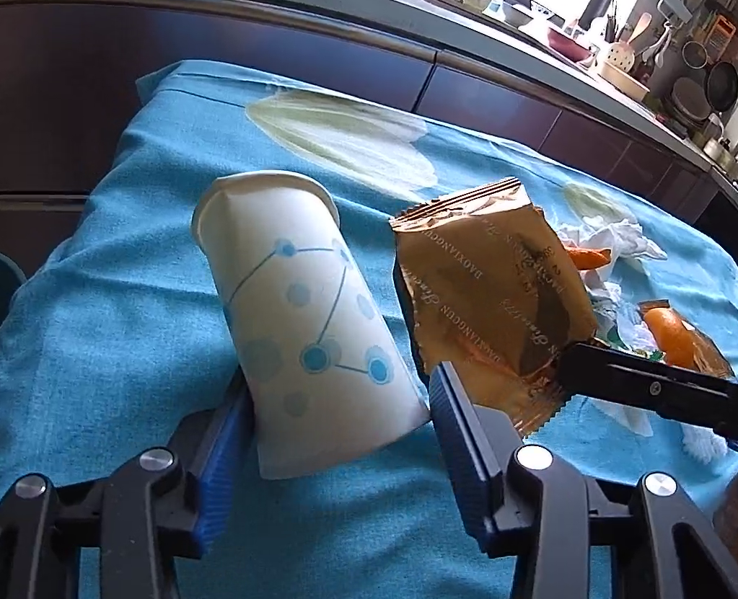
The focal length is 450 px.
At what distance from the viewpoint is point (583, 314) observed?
163 mm

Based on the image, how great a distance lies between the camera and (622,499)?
7.3 cm

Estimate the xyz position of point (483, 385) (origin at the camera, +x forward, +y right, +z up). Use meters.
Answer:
(0.162, 0.043, -0.033)

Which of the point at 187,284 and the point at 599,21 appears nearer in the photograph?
the point at 187,284

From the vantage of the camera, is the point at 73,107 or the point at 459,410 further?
the point at 73,107

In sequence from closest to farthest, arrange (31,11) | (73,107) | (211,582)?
(211,582)
(31,11)
(73,107)

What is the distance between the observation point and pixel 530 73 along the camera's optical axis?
0.69 metres

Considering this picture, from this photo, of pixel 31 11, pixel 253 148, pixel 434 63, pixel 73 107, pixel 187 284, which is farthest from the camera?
pixel 434 63

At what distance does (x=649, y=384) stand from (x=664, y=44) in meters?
1.97

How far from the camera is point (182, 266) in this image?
19.0cm

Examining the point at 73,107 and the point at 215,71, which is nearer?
the point at 215,71

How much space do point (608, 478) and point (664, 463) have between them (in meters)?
0.07

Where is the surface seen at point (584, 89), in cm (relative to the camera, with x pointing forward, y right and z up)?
(76.8, 45.6, 42.3)

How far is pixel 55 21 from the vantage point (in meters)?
0.35

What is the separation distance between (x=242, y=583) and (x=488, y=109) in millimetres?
786

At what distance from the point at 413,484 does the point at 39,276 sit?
0.18 meters

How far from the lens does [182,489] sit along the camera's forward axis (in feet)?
0.24

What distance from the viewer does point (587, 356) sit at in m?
0.15

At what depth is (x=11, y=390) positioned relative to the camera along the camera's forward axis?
0.401 feet

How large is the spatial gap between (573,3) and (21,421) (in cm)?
195.0

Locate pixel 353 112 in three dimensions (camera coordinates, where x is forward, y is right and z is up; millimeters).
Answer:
(359, -12, 161)

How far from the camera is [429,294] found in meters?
0.17

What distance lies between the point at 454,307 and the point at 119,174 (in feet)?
0.60
